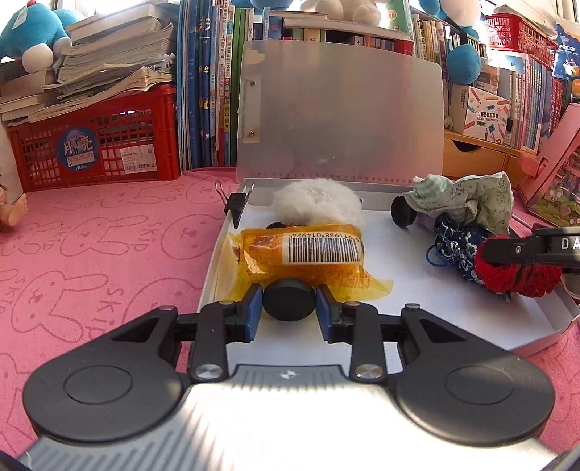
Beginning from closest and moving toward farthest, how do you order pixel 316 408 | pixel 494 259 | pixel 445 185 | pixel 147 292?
pixel 316 408 < pixel 494 259 < pixel 147 292 < pixel 445 185

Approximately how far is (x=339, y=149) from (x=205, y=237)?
0.754 feet

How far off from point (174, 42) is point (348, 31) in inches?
10.34

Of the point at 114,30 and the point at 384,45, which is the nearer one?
the point at 114,30

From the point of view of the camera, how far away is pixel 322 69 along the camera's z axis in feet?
1.132

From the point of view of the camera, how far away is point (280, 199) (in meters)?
0.246

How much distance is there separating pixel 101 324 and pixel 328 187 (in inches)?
9.12

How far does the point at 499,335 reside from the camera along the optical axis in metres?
0.151

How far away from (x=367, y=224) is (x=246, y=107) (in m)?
0.227

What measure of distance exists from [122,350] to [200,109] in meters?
0.371

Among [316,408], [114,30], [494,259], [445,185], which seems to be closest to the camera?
[316,408]

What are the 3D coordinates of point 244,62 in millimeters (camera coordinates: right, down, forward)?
(-64, -236, 332)

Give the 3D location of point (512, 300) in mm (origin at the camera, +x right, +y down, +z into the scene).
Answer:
(206, 67, 181)

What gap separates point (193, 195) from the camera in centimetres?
33.1

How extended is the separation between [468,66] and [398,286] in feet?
1.389

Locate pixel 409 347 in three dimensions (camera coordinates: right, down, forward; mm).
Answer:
(39, 39, 76)

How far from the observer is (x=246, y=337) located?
0.102m

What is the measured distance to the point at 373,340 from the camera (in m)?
0.076

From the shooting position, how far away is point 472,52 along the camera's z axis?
0.321m

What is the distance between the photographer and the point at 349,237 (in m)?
0.170

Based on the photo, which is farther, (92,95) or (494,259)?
(92,95)

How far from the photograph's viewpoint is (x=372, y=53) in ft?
1.109
